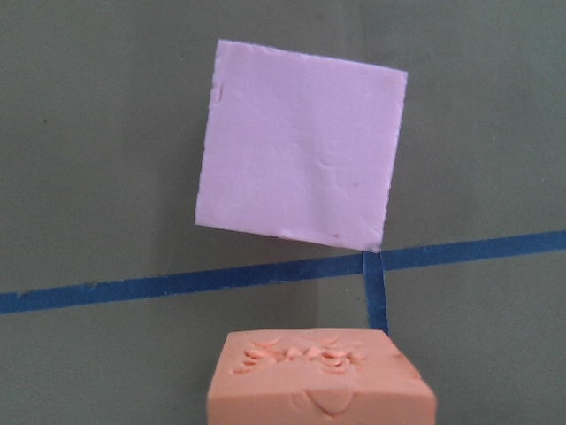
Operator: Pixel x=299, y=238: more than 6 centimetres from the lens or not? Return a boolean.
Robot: true
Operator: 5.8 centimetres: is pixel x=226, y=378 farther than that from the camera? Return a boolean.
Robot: true
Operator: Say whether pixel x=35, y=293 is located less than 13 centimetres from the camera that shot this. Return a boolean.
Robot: false
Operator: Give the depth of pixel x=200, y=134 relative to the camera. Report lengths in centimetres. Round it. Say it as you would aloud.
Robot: nineteen centimetres
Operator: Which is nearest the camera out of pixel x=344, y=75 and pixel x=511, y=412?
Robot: pixel x=344, y=75
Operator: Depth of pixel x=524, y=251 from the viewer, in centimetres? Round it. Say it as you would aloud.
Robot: twenty centimetres
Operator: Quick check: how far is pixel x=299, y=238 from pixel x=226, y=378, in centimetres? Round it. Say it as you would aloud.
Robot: five centimetres
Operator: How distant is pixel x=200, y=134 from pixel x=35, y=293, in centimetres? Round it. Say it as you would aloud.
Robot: eleven centimetres
